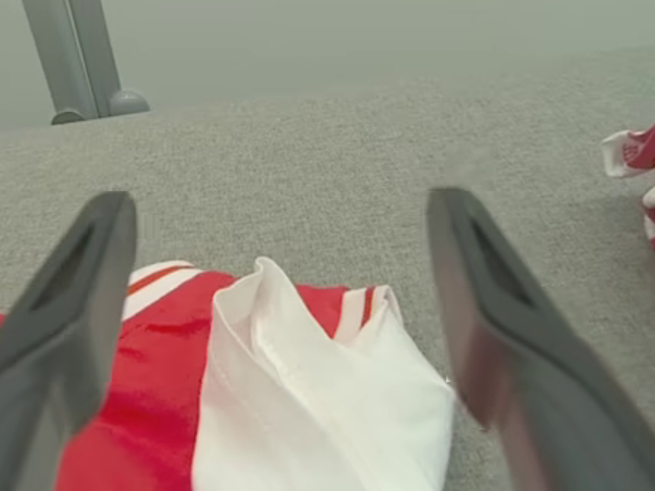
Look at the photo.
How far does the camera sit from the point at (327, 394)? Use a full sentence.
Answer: The image puts the point at (327, 394) at a depth of 19.8 cm.
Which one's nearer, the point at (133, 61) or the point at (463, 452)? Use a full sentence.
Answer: Looking at the point at (133, 61) and the point at (463, 452), the camera sits closer to the point at (463, 452).
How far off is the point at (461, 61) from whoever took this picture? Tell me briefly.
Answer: The point at (461, 61) is at a depth of 75.2 cm.
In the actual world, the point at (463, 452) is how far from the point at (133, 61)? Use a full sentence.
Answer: The direct distance between the point at (463, 452) and the point at (133, 61) works out to 58.5 cm.
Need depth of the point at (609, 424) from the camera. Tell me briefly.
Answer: The point at (609, 424) sits 7.6 cm from the camera.
